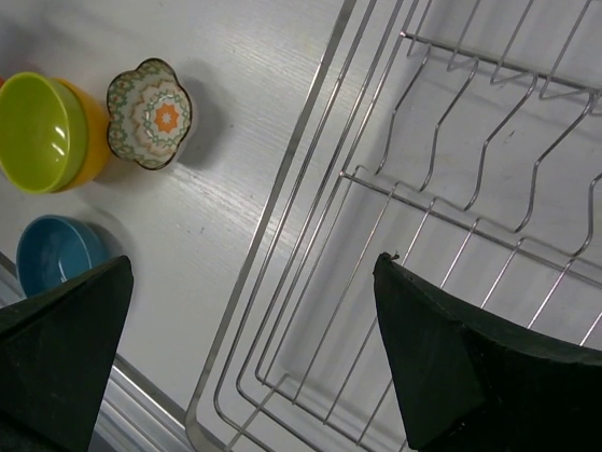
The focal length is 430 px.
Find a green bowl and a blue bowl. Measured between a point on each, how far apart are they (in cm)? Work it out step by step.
Green bowl: at (38, 120), depth ≈ 42.8 cm
Blue bowl: at (59, 248), depth ≈ 48.1 cm
Gap across the image ≈ 13.5 cm
Depth gap = 48.1 - 42.8 = 5.3 cm
Straight-line distance = √(gap across the image² + depth gap²) = √(13.5² + 5.3²) = 14.5 cm
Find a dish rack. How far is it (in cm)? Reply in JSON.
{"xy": [445, 149], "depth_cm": 31.5}
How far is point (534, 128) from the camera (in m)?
0.29
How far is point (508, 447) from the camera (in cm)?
6.7
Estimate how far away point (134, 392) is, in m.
0.46
